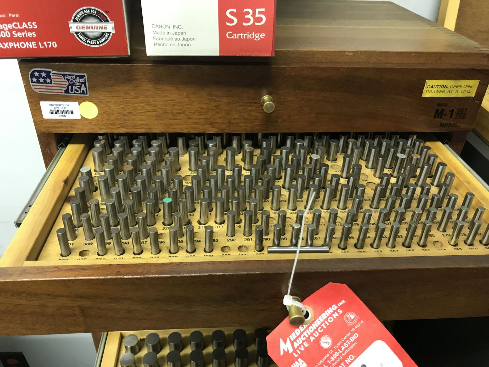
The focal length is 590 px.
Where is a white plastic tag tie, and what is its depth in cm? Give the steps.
Location: (287, 296)
Edge pixels: (287, 310), (312, 195)
Size in the image = sqrt((312 - 287)**2 + (310 - 195)**2) = 118 px
True size ~ 9.6 cm
Depth = focal length * true size / size in the image = 590 * 9.6 / 118 = 48.0 cm
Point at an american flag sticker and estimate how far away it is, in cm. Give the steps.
Location: (58, 82)
Edge pixels: (29, 78), (88, 86)
Size in the image = sqrt((88 - 29)**2 + (86 - 78)**2) = 60 px
True size ~ 5.8 cm
Depth = focal length * true size / size in the image = 590 * 5.8 / 60 = 57.0 cm
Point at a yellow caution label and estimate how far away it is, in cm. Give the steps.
Location: (450, 88)
Edge pixels: (423, 89), (476, 87)
Size in the image = sqrt((476 - 423)**2 + (89 - 87)**2) = 53 px
True size ~ 5.6 cm
Depth = focal length * true size / size in the image = 590 * 5.6 / 53 = 62.3 cm
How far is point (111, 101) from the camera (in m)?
0.584
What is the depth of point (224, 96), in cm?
59.2
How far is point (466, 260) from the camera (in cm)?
49.5
